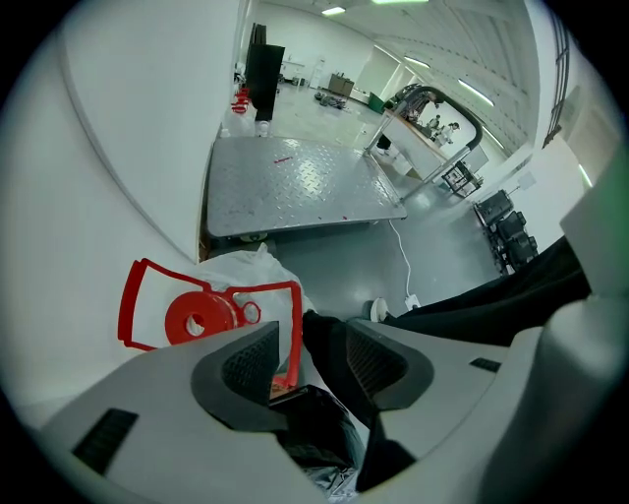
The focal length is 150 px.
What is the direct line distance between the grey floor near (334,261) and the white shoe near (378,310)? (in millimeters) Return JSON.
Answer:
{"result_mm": 333}
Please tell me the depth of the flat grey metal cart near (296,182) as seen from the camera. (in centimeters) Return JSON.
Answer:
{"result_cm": 63.2}
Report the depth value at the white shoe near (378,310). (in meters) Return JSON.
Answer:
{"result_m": 0.671}
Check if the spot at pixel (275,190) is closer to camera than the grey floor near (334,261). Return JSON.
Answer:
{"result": true}
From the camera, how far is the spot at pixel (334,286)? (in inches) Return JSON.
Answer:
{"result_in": 27.0}
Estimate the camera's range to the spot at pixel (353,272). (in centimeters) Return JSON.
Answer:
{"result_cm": 74.6}
